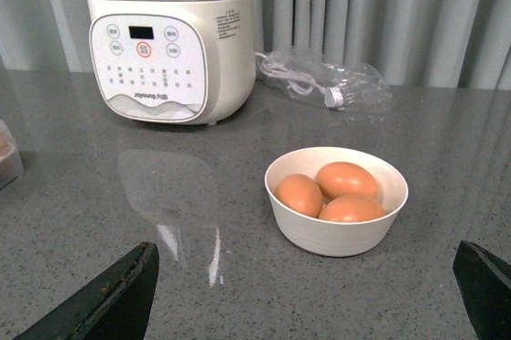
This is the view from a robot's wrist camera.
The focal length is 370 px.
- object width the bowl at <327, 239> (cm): 10.7
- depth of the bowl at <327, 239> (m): 0.274
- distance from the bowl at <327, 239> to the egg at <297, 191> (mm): 49
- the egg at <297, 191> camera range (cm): 30.3
